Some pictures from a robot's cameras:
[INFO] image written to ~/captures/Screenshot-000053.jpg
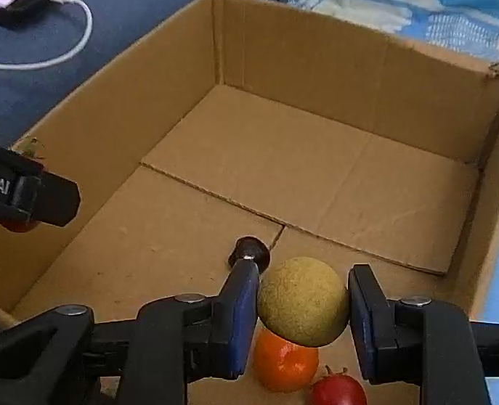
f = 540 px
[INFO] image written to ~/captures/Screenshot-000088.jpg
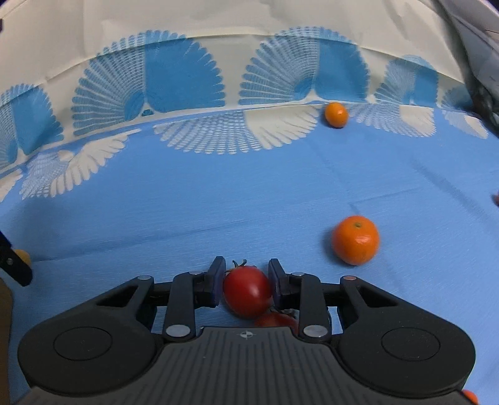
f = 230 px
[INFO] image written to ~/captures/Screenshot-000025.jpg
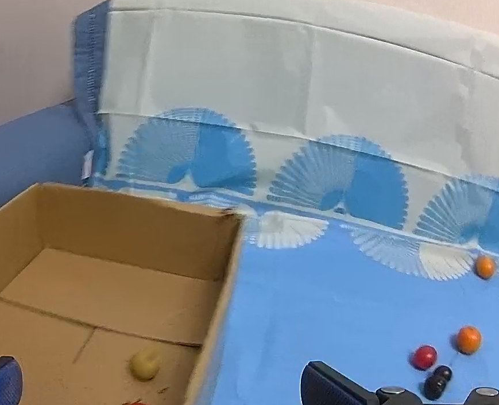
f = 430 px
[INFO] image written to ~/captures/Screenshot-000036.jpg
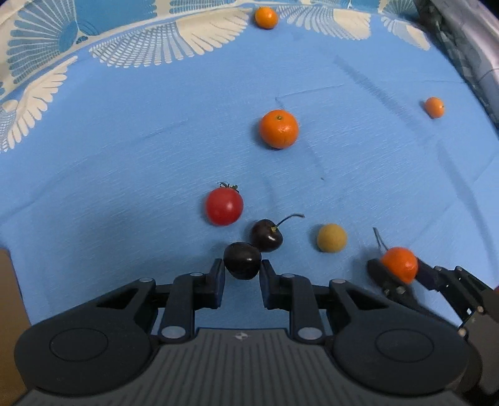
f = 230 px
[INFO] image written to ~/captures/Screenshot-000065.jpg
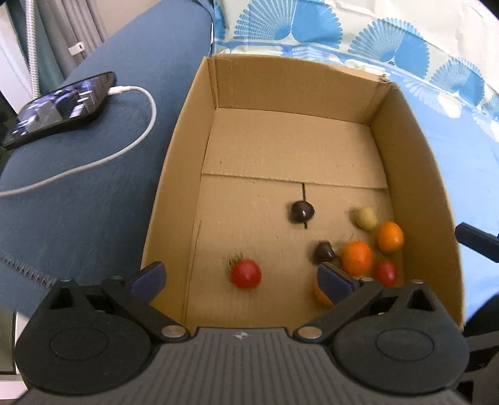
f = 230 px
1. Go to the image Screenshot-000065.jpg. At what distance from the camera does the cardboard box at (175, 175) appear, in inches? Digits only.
8.1
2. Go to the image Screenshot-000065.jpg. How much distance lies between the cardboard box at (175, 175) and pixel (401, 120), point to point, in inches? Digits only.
11.8
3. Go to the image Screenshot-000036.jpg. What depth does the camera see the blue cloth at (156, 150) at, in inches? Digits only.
8.1
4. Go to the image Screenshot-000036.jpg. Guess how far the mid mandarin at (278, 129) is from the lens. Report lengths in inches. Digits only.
7.9
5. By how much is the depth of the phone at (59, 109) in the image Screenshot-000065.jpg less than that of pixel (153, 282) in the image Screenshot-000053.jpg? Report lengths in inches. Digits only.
8.2
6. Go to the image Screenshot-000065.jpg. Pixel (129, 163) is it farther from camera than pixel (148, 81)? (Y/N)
N
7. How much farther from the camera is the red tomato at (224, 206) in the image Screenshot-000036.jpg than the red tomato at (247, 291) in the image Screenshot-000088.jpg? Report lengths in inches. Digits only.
2.3
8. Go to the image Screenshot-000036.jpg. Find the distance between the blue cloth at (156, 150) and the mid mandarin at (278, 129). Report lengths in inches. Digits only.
4.6
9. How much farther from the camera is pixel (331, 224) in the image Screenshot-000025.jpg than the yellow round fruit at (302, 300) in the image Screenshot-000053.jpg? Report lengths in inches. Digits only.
26.3
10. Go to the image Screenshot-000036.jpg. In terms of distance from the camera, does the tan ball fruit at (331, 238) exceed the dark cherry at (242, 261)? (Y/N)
Y
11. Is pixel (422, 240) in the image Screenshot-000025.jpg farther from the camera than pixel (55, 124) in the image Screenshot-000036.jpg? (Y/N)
Y
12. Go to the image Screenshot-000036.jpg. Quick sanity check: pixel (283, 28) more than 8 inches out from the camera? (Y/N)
Y
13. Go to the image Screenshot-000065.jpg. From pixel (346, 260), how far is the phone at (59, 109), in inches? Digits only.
13.5
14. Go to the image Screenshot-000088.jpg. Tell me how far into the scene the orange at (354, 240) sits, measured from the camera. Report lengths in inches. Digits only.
5.9
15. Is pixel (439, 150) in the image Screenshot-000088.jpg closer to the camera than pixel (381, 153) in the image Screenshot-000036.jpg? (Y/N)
N
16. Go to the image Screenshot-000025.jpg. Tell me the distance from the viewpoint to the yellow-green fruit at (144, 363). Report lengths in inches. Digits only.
15.0
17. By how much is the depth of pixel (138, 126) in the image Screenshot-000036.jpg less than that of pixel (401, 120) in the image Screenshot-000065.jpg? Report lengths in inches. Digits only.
1.5
